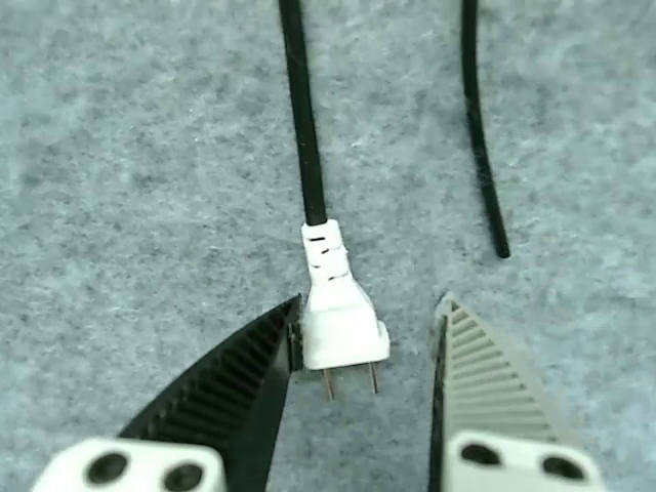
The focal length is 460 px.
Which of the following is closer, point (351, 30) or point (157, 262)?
point (351, 30)

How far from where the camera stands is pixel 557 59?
0.107 m

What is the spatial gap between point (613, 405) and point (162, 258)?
0.144 meters

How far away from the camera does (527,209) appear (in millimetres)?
121

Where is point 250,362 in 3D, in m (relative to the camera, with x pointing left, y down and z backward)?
(0.018, 0.026, -0.105)

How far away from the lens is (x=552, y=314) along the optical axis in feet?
0.438

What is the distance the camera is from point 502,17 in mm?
103

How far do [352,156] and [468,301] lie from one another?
5.4 centimetres

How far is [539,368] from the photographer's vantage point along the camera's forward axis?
141 millimetres

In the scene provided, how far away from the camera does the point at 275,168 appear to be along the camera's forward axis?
0.384 ft

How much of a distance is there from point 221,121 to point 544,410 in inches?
3.66

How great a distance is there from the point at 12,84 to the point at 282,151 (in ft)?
0.214

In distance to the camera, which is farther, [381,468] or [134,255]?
[381,468]

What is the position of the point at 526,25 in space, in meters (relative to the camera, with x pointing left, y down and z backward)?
(-0.044, -0.050, -0.104)

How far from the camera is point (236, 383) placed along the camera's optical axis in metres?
0.097

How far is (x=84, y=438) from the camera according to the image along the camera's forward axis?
15.2 centimetres

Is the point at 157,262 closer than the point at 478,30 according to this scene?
No

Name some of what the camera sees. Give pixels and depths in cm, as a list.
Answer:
- white two-prong plug (343, 326): 12.4 cm
